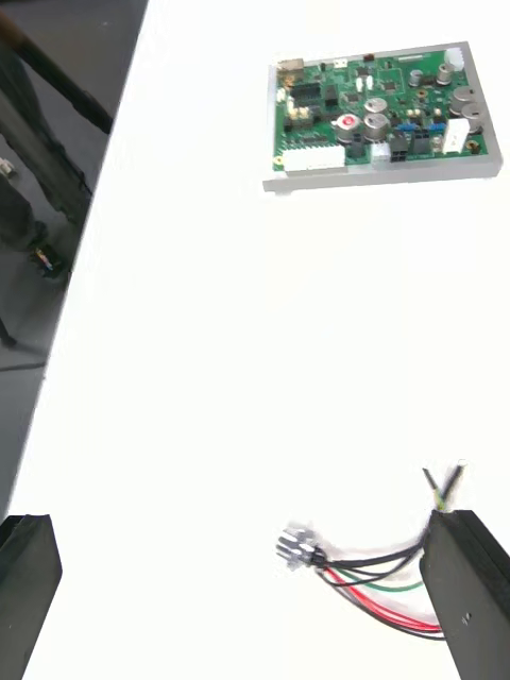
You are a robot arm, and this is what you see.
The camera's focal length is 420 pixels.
From where the picture was taken, the harness at (x=366, y=574) is about 0.355 metres away.
The camera sees the surface at (x=289, y=573) at a depth of 0.365 metres.
The picture puts the surface at (x=405, y=559) at a depth of 0.354 metres.
